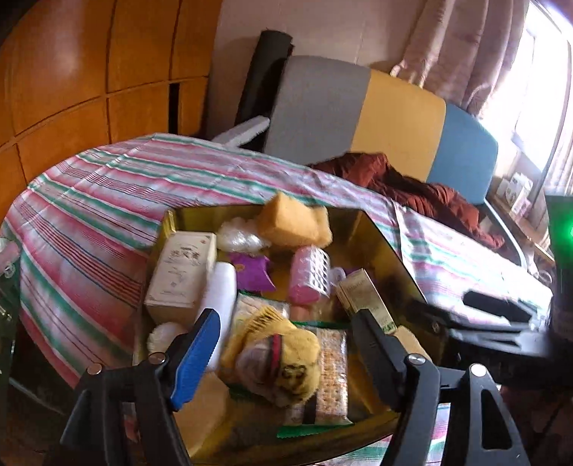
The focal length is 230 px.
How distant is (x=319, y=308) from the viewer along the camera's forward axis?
24.6 cm

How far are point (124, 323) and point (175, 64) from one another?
113.8 cm

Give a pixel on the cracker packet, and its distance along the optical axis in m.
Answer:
[330,367], 0.170 m

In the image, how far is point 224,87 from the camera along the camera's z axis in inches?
44.96

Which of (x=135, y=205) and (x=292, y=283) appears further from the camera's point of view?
(x=135, y=205)

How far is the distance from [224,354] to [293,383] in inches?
2.21

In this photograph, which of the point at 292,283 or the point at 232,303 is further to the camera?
the point at 292,283

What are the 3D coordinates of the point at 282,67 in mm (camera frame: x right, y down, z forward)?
(-17, -769, 881)

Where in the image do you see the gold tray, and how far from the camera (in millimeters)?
[382, 242], 288 millimeters

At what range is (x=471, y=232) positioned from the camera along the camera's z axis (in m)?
0.515

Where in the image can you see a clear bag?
(239, 238)

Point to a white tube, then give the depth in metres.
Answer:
(223, 287), 0.186 metres

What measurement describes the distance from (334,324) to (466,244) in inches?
18.19

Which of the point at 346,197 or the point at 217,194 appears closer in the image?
the point at 217,194

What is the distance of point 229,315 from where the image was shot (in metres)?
0.181

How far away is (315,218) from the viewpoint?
0.286 m

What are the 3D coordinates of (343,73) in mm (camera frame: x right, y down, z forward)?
(247, -702, 821)

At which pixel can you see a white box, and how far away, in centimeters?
(183, 271), 19.4 centimeters

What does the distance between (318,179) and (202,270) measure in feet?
1.189

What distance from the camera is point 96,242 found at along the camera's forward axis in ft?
0.847

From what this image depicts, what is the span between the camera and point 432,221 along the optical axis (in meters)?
0.479

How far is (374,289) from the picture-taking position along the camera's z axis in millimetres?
211
